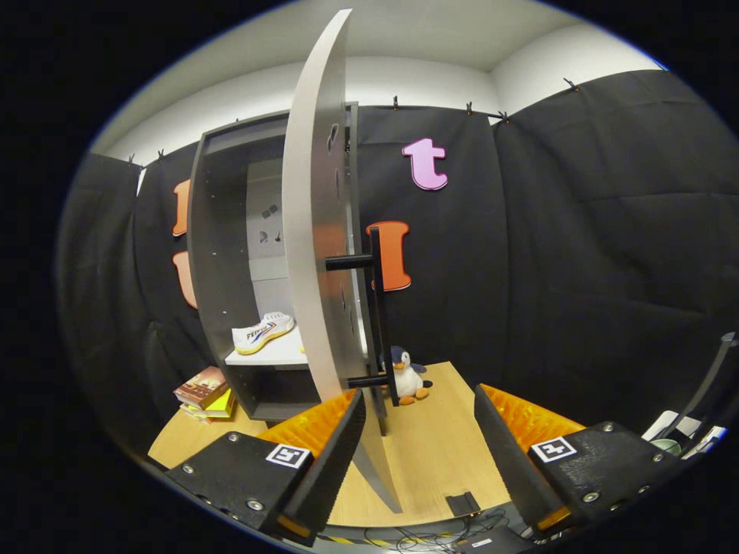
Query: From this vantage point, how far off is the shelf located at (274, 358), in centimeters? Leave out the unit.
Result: 49.1
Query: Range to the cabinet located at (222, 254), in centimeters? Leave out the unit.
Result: 56.6
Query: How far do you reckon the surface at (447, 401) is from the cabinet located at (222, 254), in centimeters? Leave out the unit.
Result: 79.0
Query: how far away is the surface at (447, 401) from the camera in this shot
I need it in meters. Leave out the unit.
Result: 0.653
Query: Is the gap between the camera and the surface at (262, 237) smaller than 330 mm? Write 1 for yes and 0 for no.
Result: 0
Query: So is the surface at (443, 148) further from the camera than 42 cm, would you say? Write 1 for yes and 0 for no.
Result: 1
